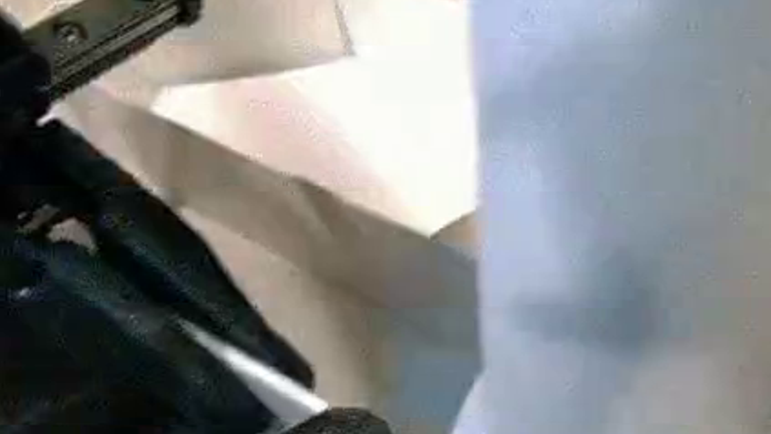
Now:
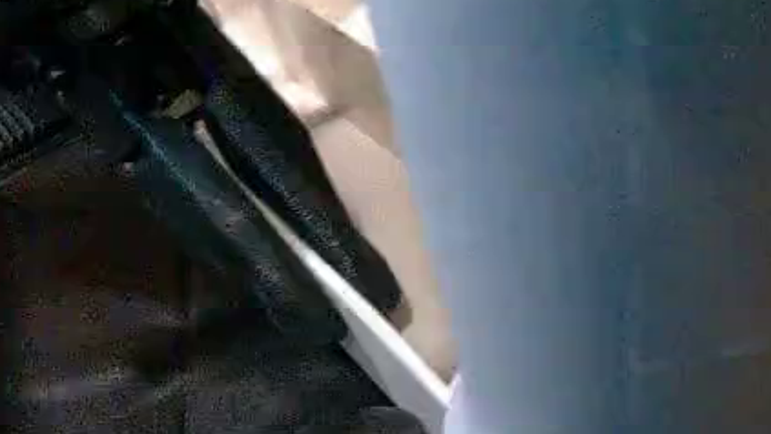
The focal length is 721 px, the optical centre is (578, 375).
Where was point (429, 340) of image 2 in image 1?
hidden
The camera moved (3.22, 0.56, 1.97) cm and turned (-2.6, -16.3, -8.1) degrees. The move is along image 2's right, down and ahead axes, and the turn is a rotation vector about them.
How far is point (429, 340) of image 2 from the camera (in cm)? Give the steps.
Same point in image 1: hidden, so can't triangulate
Depth ≈ 20.1 cm
